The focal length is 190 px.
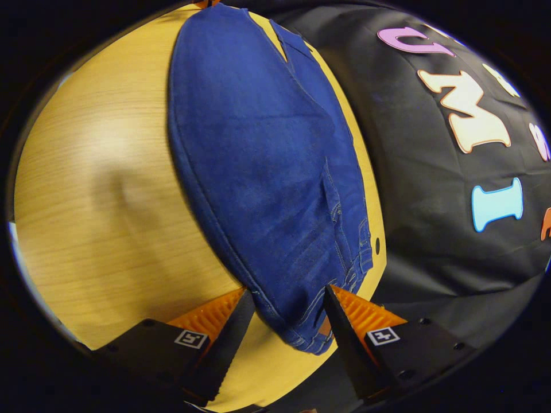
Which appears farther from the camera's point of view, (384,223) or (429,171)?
(384,223)

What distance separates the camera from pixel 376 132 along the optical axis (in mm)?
499

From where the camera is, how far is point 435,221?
0.425 meters

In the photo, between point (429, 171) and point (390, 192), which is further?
point (390, 192)

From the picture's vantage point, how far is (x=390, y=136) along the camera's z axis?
0.465 meters

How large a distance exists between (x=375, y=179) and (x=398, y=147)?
0.489ft

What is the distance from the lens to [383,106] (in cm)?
44.1

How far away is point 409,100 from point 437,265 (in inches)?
26.89

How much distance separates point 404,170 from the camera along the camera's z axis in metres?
0.461

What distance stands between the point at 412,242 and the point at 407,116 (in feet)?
1.629

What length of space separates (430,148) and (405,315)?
0.716 m

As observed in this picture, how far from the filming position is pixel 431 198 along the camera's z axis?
1.348 ft

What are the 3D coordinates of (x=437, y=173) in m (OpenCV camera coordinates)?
(0.483, -0.118, 0.383)

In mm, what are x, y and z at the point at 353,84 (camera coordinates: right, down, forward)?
(273, -507, 475)

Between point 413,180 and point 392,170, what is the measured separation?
8.0 cm

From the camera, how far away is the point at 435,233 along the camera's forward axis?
0.440 meters

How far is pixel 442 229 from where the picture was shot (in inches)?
16.39

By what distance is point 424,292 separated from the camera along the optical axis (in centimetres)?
49.5

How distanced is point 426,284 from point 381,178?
541 mm

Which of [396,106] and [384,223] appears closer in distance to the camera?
[396,106]

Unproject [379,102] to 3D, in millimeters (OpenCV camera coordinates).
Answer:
(341, -399, 446)
